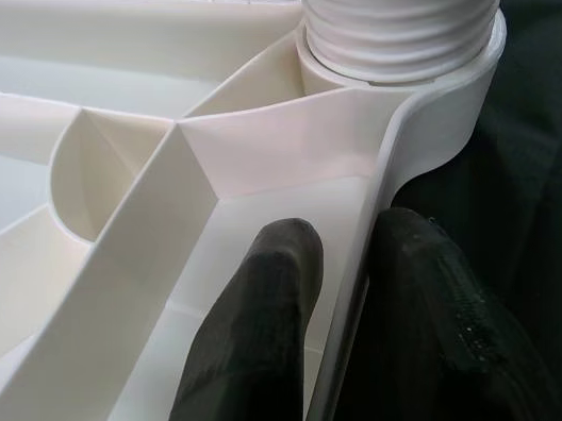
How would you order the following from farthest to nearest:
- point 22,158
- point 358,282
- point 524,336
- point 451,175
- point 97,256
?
point 22,158
point 451,175
point 97,256
point 358,282
point 524,336

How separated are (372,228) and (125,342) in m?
0.075

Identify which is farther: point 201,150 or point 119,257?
point 201,150

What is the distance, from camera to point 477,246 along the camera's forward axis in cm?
12.3

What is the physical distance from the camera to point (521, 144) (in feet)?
0.466

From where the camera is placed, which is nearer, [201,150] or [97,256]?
[97,256]

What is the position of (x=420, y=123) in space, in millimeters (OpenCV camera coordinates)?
(39, -24, 116)

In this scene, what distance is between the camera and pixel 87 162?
151mm

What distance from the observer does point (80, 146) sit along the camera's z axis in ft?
0.494

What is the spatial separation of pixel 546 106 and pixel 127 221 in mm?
148

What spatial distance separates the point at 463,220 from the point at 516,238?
0.052 feet

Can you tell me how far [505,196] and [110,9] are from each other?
181mm

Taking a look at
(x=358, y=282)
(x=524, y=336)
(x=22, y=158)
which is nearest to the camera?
(x=524, y=336)

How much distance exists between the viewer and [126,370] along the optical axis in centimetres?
12.1

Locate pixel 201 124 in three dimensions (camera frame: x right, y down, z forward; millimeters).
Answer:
(-24, -26, 133)

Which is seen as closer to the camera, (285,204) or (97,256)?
(97,256)

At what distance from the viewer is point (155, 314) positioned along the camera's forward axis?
13.0 centimetres

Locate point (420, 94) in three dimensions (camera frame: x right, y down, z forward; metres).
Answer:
(0.036, -0.030, 0.109)

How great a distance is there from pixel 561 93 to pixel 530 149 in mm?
33

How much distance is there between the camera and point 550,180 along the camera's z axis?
0.431ft

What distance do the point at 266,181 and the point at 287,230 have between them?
0.207 ft

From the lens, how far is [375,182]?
101mm

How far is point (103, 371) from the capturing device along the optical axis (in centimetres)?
11.3
